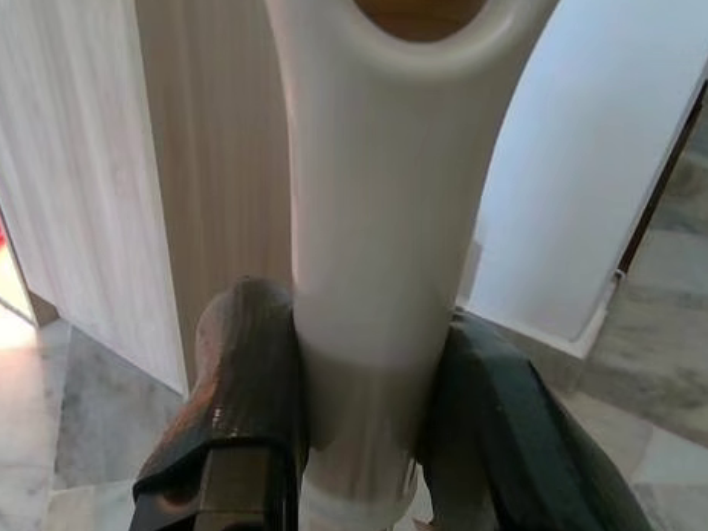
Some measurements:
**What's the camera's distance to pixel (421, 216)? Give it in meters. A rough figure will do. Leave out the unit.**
0.07

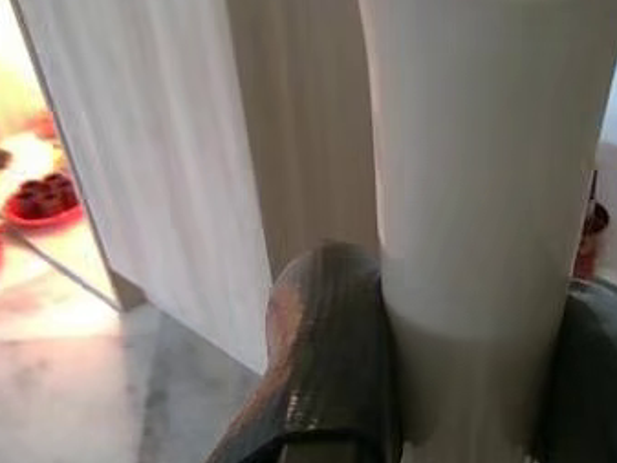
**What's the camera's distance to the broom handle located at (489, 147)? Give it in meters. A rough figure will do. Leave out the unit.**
0.06

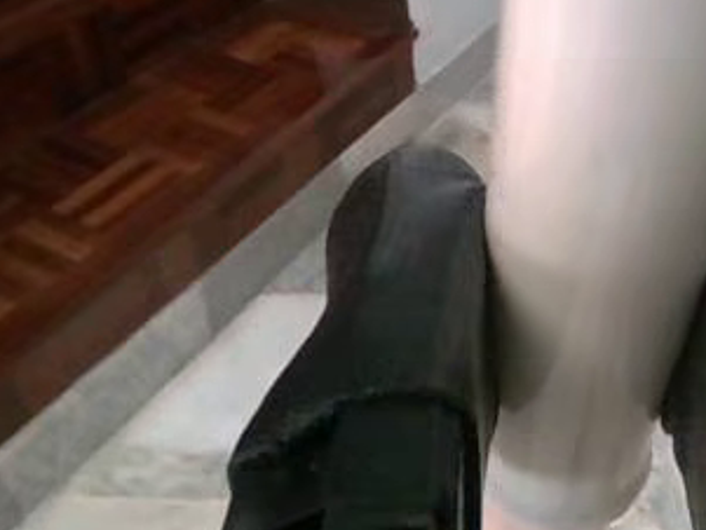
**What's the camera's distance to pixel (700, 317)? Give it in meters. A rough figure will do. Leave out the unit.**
0.08

